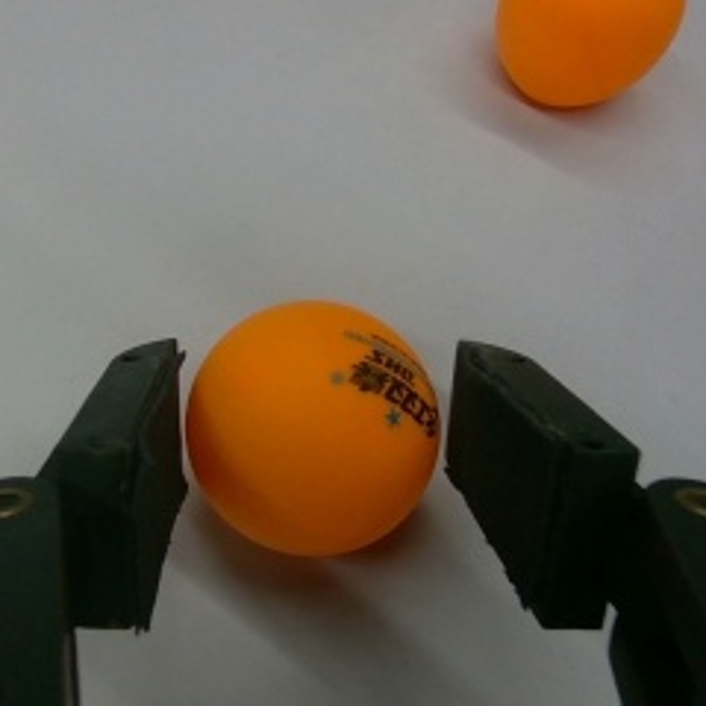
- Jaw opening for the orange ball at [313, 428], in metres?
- 0.034 m
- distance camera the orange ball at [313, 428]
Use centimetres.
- 8.0 cm
